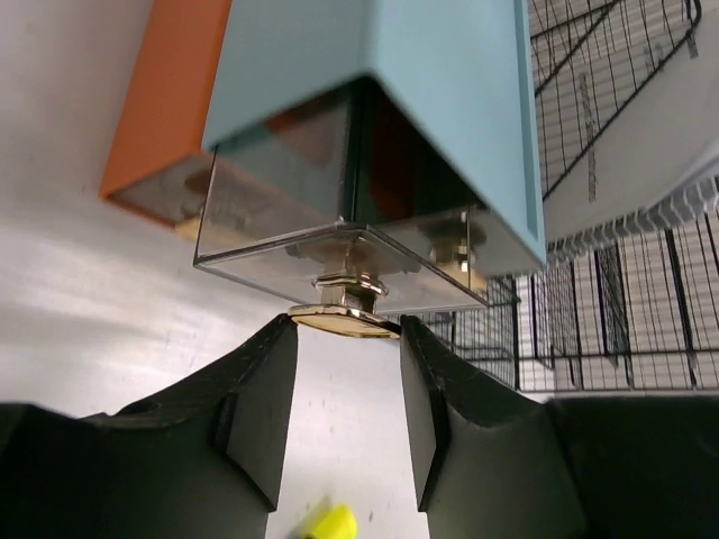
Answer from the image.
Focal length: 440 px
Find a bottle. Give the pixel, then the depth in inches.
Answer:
not found
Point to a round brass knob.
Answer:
<345, 318>
